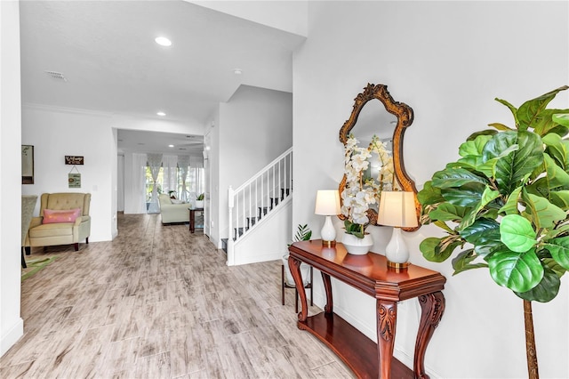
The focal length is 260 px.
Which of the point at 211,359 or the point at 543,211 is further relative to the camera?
the point at 211,359

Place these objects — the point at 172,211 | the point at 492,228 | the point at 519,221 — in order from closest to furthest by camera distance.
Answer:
the point at 519,221, the point at 492,228, the point at 172,211

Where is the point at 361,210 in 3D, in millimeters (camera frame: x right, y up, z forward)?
(527, -143, 1795)

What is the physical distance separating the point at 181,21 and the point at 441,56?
234cm

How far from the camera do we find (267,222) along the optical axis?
437 cm

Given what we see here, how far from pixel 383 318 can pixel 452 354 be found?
21.4 inches

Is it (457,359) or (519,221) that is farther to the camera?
(457,359)

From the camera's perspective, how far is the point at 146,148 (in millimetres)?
10172

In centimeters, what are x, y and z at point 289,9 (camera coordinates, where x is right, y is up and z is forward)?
(5, 186, 271)

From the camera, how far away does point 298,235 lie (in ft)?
9.32

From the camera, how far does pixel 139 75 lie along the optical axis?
3.77m

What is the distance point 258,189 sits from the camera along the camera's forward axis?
5102 mm

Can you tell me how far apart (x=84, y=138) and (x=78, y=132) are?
0.52 ft

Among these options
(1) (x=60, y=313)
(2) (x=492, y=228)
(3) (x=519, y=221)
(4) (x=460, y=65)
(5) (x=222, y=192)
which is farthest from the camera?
(5) (x=222, y=192)

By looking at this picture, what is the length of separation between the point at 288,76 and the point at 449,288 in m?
3.36

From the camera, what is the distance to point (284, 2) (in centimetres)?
265

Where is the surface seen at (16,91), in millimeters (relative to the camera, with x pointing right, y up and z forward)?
(-2112, 774, 2062)

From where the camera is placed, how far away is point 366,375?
1.60 metres

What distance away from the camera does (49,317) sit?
241 cm

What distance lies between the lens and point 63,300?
109 inches

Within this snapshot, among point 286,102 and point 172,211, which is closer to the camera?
point 286,102

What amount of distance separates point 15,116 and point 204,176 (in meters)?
4.49

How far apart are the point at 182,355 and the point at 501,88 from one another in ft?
8.33
